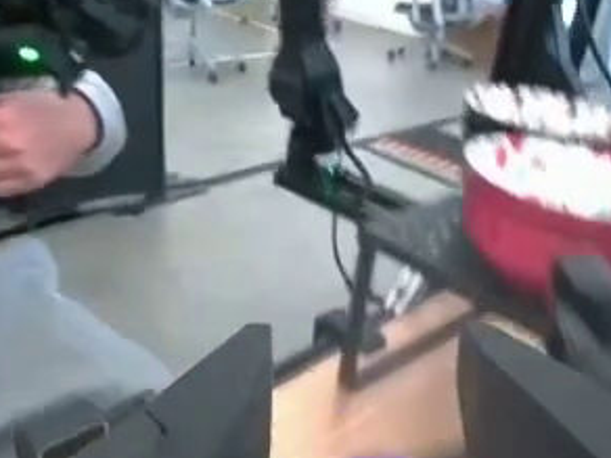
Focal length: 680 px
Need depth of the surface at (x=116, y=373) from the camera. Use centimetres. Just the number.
70.3
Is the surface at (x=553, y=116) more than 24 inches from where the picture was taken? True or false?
false
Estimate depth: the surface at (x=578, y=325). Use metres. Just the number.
0.255
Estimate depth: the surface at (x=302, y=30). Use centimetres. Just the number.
72.5
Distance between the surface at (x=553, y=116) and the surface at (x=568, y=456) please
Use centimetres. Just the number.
43.8
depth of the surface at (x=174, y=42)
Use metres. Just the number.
4.504
